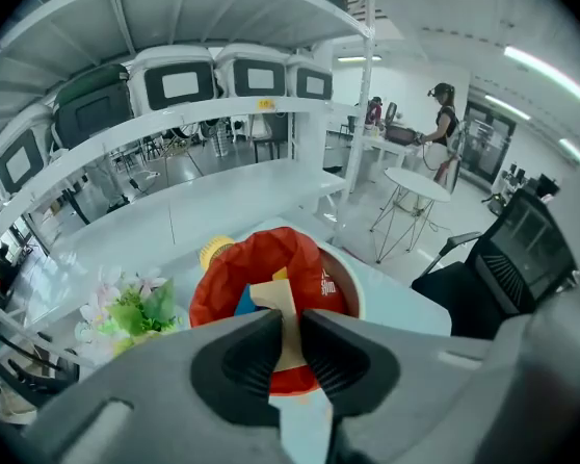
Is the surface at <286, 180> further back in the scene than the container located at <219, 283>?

yes

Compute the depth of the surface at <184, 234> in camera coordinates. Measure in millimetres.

502

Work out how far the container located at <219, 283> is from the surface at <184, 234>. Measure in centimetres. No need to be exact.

44

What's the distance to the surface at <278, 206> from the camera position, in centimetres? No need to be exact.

67

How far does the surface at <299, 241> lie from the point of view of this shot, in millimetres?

196

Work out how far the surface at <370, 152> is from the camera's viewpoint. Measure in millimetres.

2961

